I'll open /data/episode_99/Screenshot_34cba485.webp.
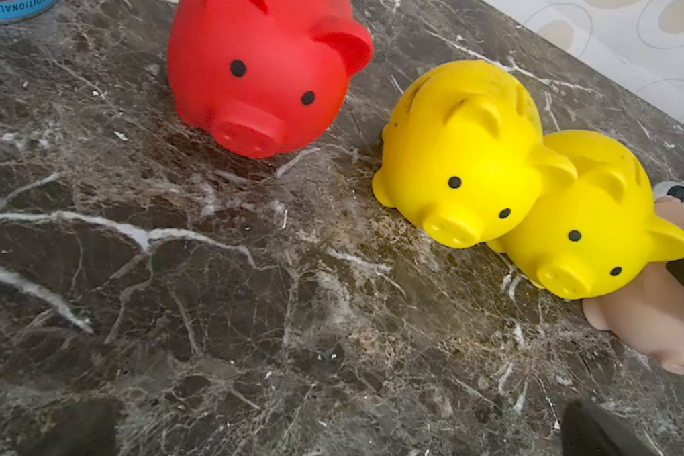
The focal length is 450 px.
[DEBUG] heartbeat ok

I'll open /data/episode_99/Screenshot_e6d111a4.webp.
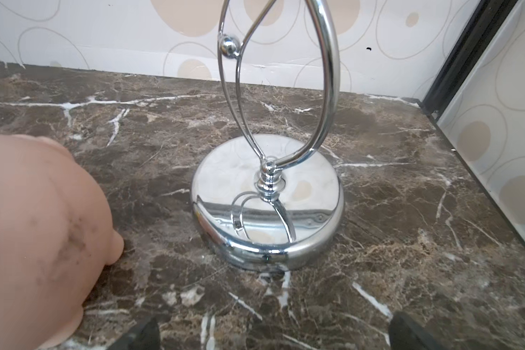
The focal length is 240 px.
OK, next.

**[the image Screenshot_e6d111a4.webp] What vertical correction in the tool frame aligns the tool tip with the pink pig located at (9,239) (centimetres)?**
3.0 up

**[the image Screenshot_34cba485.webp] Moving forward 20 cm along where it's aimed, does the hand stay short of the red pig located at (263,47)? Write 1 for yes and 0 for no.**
0

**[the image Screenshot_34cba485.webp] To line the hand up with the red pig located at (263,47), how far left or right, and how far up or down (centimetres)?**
3.3 to the left, 4.1 up

